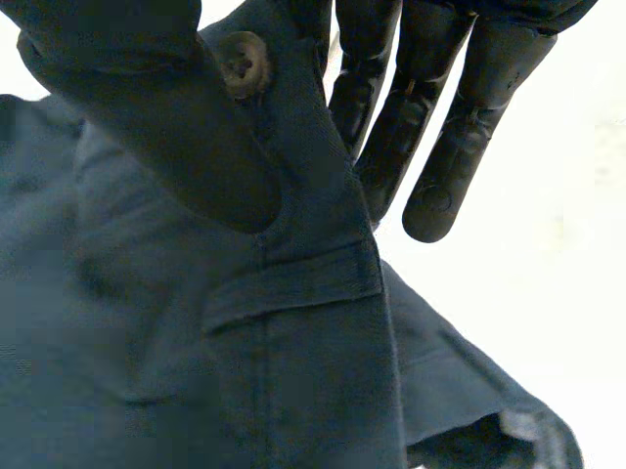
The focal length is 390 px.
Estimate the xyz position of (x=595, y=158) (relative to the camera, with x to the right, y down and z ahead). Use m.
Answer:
(0.409, -0.104, 0.547)

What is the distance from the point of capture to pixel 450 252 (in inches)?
24.09

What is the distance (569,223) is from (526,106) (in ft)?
0.639

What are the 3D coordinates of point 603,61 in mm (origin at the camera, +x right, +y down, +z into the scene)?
(414, -241, 539)

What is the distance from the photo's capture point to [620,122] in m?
0.527

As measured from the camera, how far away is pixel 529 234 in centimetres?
60.6

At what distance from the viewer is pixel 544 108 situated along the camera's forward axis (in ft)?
1.932

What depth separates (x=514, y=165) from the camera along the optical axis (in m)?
0.618

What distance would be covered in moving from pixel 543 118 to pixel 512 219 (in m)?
0.161

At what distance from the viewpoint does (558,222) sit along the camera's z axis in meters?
0.580

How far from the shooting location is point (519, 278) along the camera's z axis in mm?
615

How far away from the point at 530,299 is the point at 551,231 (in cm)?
11.0

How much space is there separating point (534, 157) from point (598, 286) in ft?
0.692

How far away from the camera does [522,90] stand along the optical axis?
0.606m

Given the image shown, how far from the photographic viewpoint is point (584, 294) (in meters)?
0.558

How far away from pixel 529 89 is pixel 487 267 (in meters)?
0.288

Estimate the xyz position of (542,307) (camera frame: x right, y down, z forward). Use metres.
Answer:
(0.348, 0.114, 0.572)
